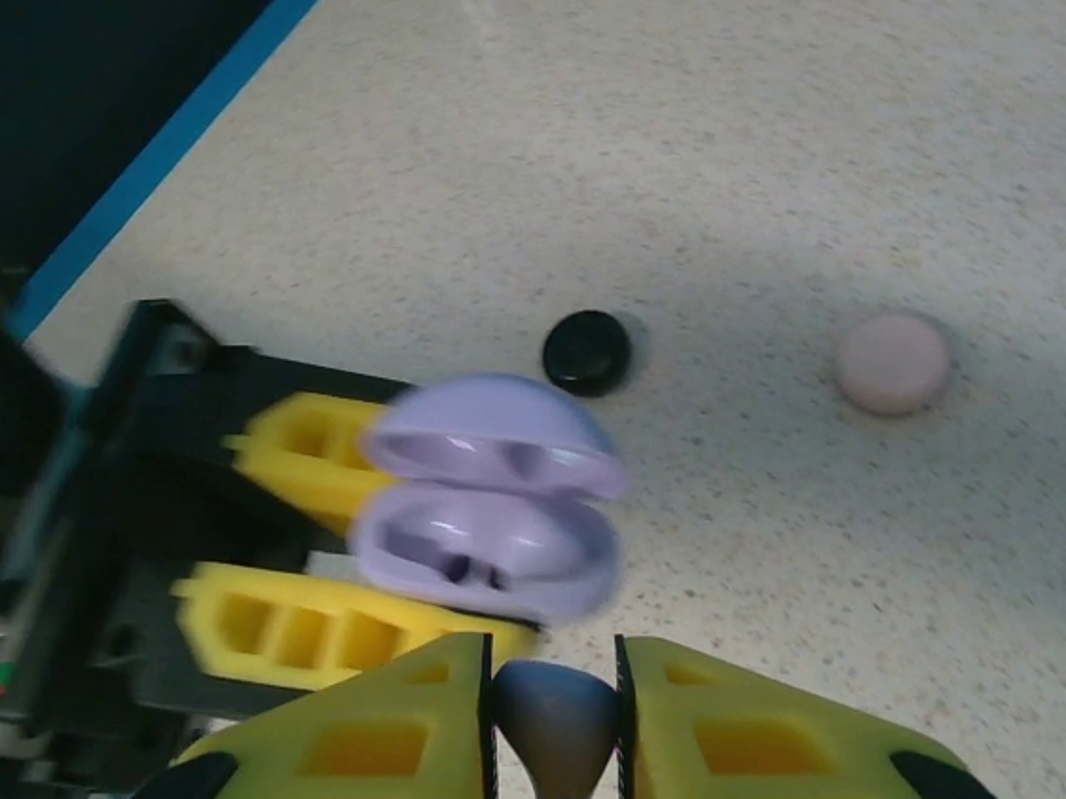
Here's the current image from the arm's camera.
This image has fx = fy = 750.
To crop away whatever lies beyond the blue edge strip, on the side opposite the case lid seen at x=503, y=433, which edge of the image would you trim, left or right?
Left
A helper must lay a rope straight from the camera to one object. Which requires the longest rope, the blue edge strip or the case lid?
The blue edge strip
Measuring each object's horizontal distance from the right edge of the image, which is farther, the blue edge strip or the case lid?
The blue edge strip
